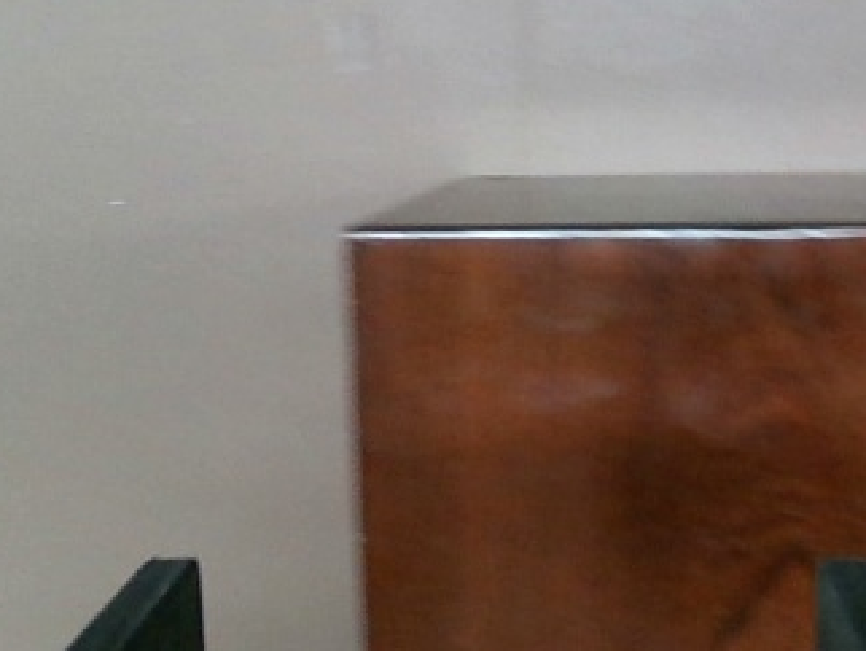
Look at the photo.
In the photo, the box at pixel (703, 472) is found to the right of the gripper.
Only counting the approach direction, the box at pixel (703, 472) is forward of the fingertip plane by 20cm.
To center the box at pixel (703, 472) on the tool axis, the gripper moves 5cm to the right and 6cm down.
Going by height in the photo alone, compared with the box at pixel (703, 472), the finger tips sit lower.
